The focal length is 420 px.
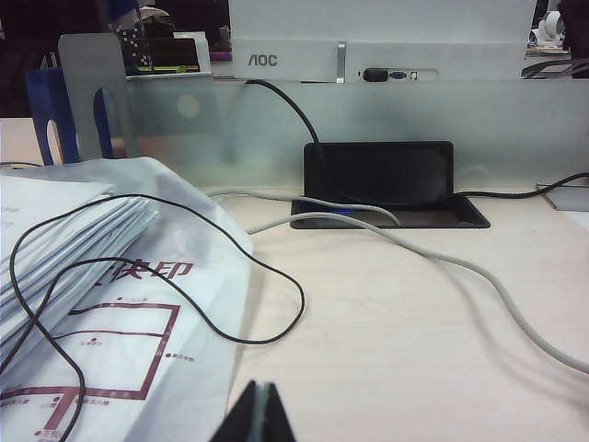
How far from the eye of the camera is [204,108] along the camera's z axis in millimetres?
633

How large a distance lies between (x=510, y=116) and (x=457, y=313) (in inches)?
15.05

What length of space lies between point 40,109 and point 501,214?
0.61 m

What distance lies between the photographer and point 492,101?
622 mm

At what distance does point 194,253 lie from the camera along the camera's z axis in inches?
17.03

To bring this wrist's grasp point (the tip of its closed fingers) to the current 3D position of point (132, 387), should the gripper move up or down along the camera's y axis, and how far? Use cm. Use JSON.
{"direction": "down", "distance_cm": 7.3}

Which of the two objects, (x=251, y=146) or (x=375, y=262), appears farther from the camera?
(x=251, y=146)

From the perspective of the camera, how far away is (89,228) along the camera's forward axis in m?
0.38

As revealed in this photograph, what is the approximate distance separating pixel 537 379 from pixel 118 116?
1.908ft

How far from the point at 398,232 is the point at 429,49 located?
0.38 m

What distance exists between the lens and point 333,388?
31.2cm

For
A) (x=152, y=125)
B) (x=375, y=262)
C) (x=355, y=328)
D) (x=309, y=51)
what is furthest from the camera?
(x=309, y=51)

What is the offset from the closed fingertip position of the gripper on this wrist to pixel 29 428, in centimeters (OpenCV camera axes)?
(-15.4, 8.6, 15.5)

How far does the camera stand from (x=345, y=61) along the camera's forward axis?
0.77 meters

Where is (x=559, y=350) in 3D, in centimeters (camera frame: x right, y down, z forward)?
(21.1, 10.5, 34.4)

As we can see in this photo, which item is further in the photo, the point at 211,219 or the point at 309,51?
the point at 309,51

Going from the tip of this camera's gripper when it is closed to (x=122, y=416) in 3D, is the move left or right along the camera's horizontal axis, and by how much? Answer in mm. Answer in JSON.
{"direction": "left", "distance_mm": 103}

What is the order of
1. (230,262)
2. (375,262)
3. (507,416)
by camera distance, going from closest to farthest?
1. (507,416)
2. (230,262)
3. (375,262)

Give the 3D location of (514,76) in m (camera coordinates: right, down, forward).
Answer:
(0.368, -0.251, 0.727)

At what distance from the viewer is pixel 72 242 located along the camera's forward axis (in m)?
0.36

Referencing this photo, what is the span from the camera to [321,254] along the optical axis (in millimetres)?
489

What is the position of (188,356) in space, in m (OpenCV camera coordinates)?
(-0.086, 0.102, 0.317)

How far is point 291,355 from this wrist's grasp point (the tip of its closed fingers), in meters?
0.26

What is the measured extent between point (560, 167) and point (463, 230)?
25.5cm

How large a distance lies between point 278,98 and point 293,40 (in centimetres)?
22.4

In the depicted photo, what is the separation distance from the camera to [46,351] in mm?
303
